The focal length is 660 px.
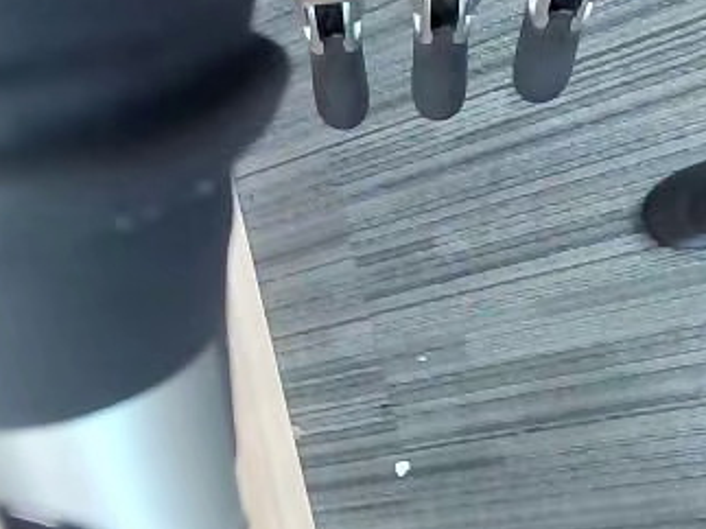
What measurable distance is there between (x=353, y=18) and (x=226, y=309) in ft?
0.37

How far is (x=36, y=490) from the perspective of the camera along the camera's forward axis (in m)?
0.06

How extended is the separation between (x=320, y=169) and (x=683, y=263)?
1.164 feet

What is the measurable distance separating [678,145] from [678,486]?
0.29 m

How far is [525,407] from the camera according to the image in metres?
0.62

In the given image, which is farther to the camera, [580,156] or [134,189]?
[580,156]

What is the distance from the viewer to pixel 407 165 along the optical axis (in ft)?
2.12

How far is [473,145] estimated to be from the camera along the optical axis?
618 mm

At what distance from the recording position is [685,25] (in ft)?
1.76

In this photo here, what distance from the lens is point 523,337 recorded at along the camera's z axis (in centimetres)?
61.2

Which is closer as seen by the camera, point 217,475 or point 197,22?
point 197,22

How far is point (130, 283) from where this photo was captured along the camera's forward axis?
0.184ft

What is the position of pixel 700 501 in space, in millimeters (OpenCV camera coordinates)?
(294, 200, 561)

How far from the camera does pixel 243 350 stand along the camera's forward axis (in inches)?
27.15

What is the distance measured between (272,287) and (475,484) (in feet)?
0.94

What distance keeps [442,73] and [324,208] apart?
49.3 cm

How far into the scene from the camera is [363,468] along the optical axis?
69.0 centimetres

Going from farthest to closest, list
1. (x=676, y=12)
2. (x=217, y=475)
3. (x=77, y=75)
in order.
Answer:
1. (x=676, y=12)
2. (x=217, y=475)
3. (x=77, y=75)

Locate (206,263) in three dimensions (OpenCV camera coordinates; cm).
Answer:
(-1.4, 0.0, 6.3)

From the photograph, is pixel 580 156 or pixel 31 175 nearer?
pixel 31 175

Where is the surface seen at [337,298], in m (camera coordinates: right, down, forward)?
(-0.016, 0.034, 0.689)

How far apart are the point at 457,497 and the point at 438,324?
0.551ft

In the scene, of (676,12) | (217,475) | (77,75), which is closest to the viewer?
(77,75)
